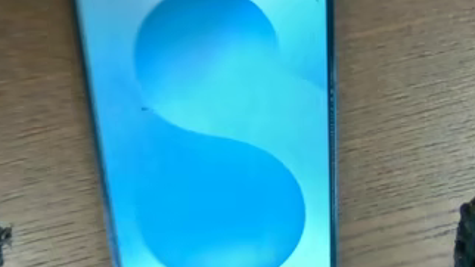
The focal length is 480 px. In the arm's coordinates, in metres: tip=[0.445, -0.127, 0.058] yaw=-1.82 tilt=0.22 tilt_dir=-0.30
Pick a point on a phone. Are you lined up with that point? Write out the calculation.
Phone: at (201, 92)
Where the gripper would land: (232, 129)
Error right in the image ≈ -0.009 m
Error up in the image ≈ 0.012 m
Image right, in the arm's axes = (cos(yaw), sin(yaw)) = (cos(-1.82), sin(-1.82)) = (-0.247, -0.969)
Image up, in the arm's axes = (-sin(yaw), cos(yaw)) = (0.969, -0.247)
Move = error right × image right + error up × image up = -0.009 × (-0.247, -0.969) + 0.012 × (0.969, -0.247) = (0.014, 0.006) m
Target = tip + move = (0.445, -0.127) + (0.014, 0.006) = (0.459, -0.121) m
Distance to move = √(0.014² + 0.006²) = 0.015 m
Lined up (within 0.02 m)? 0.015 < 0.02, so yes
